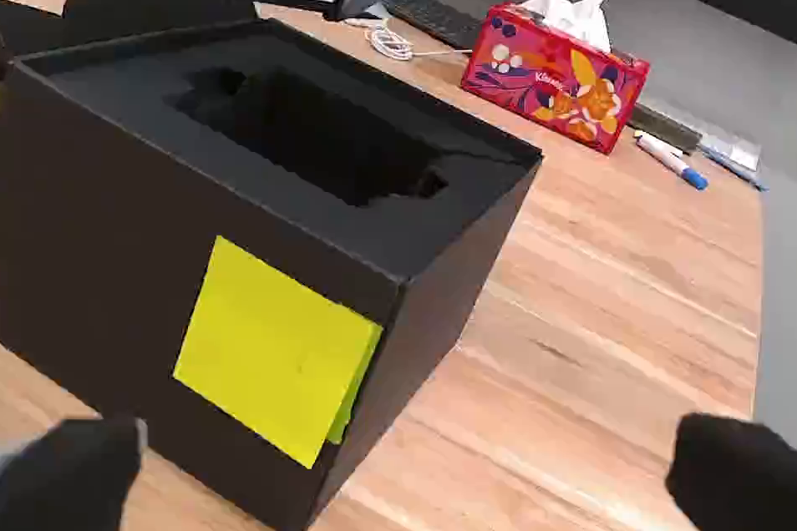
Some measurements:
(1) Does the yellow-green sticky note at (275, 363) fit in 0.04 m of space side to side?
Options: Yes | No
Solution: No
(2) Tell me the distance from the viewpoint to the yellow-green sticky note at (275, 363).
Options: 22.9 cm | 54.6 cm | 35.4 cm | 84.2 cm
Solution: 35.4 cm
